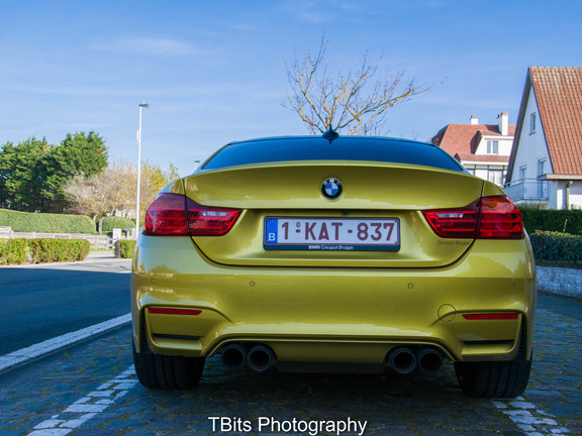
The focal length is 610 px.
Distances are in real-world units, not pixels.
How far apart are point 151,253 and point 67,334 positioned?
3588mm

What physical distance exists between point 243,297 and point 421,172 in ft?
3.56

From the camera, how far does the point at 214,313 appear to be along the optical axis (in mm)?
2916

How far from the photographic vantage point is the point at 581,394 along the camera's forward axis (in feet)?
12.9

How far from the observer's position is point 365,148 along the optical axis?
3.81 m

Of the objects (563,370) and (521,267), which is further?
(563,370)

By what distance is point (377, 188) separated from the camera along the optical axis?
2998 mm

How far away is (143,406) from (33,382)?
3.77ft

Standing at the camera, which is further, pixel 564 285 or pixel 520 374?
pixel 564 285

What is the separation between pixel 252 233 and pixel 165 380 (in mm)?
1186

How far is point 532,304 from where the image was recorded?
121 inches

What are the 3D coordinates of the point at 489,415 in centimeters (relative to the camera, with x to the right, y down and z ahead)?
(109, 109, 335)

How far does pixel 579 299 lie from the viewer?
11.2 meters

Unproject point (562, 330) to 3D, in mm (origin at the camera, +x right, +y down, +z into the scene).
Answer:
(3158, 1312, 7075)

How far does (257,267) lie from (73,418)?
4.28 ft

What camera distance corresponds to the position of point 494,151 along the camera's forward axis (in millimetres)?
57723

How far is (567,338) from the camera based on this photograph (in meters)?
6.45

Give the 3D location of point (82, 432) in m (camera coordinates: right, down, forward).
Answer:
(-1.02, 1.05, 2.95)

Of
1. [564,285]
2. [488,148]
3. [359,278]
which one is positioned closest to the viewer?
[359,278]

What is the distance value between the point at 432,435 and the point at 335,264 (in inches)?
37.7

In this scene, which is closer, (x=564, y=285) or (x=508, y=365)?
(x=508, y=365)

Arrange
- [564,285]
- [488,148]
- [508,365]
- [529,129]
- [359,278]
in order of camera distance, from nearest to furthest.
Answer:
[359,278] < [508,365] < [564,285] < [529,129] < [488,148]

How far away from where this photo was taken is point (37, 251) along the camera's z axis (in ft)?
73.2
